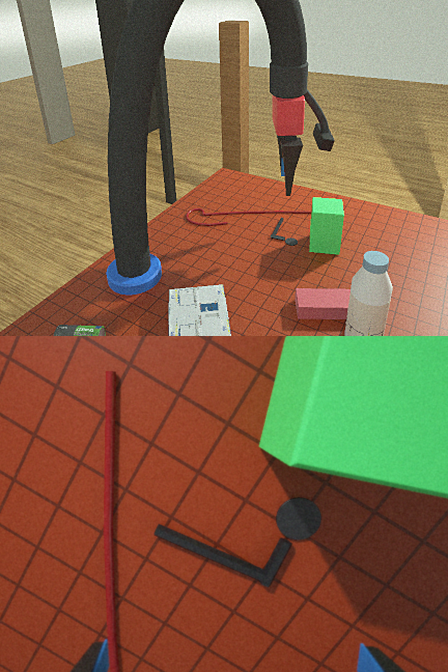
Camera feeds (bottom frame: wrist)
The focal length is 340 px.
Distance from camera to the hex key at pixel (x=227, y=559): does it exceed 40 centimeters? Write 1 for yes and 0 for no. Answer: 0
Distance between point (x=108, y=569) and the block at pixel (x=415, y=380) please
[centimetres] Answer: 16.6 centimeters
What is the Euclidean distance between the hex key at pixel (x=227, y=559) and the coin at pixel (x=298, y=518) in centimetres? Answer: 4.4 centimeters
